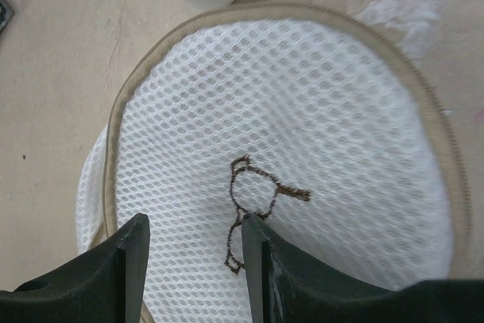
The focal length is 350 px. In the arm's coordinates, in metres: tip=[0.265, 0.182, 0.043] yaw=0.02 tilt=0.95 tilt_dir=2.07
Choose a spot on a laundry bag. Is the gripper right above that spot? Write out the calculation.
Laundry bag: pixel (300, 124)
Going straight down, the gripper lands at: (209, 216)
Error right in the picture ≈ 0.044 m
Error up in the picture ≈ 0.039 m
Picture right, in the arm's axes = (cos(yaw), sin(yaw)) = (cos(0.02), sin(0.02)) = (1.000, 0.020)
Picture up, in the arm's axes = (-sin(yaw), cos(yaw)) = (-0.020, 1.000)
Move = error right × picture right + error up × picture up = 0.044 × (1.000, 0.020) + 0.039 × (-0.020, 1.000) = (0.043, 0.040) m
New position = tip + move = (0.265, 0.182) + (0.043, 0.040) = (0.308, 0.222) m
Length of the move = √(0.043² + 0.040²) = 0.059 m
Lined up (within 0.02 m)? 0.059 ≥ 0.02, so no
